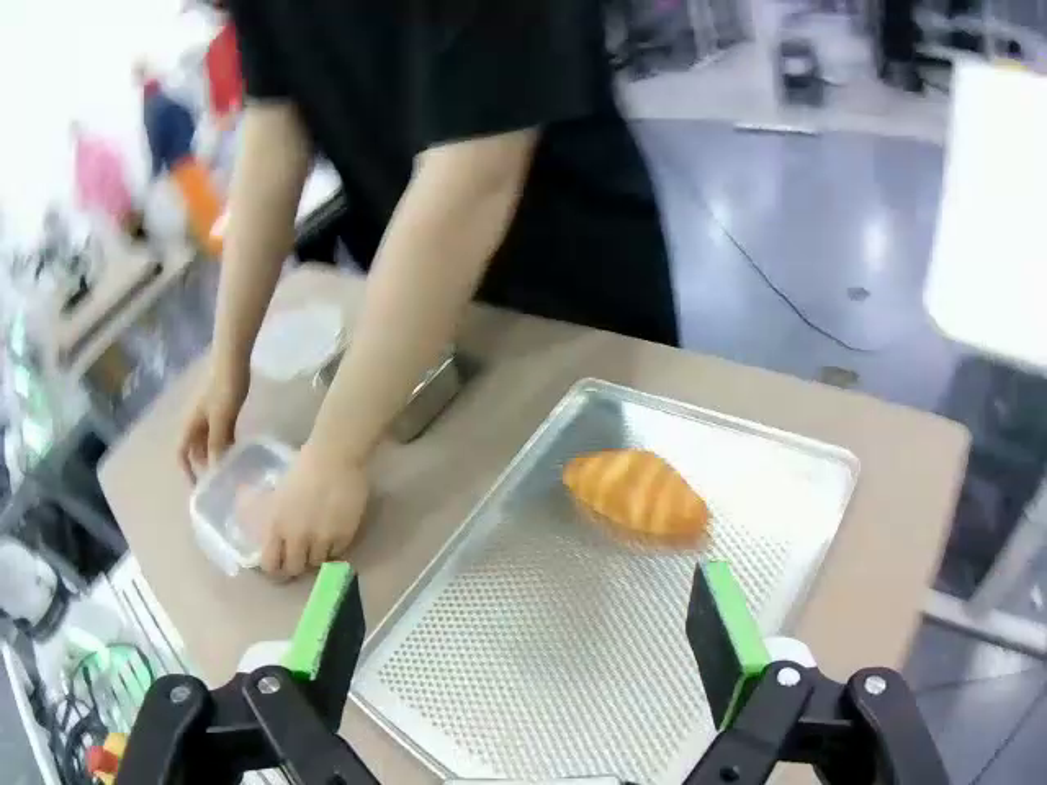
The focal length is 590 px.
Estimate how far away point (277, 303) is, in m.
1.099
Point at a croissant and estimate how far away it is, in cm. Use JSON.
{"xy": [638, 491], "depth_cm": 47.8}
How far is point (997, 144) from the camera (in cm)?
73.2
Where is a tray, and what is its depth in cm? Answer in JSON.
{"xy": [542, 656], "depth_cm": 44.8}
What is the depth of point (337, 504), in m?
0.543
